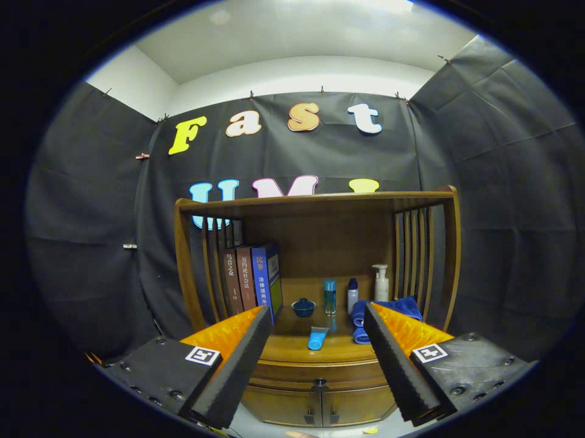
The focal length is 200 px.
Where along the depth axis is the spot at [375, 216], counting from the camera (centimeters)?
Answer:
Around 62.2 centimeters.
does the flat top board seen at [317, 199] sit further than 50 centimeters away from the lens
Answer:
No.
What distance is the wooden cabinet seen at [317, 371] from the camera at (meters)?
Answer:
Around 0.306 meters.
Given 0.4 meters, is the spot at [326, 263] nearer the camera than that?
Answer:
No.
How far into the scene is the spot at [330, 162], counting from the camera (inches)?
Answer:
Around 37.3 inches.
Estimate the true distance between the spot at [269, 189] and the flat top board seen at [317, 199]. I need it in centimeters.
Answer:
Around 68.5 centimeters.
